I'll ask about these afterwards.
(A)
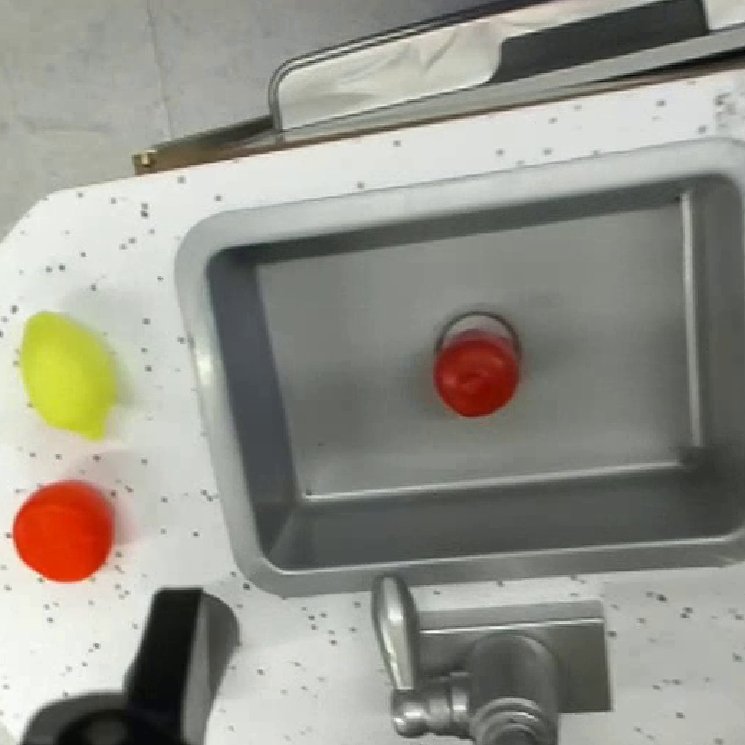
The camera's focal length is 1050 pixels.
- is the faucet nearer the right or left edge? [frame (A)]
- right
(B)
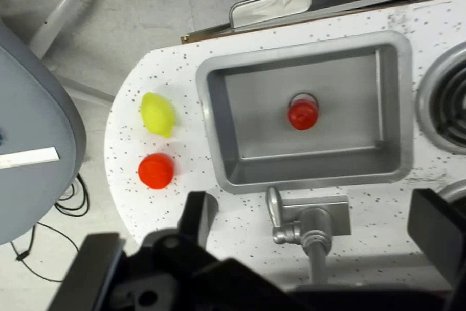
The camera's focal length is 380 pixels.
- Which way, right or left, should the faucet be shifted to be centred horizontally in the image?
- left
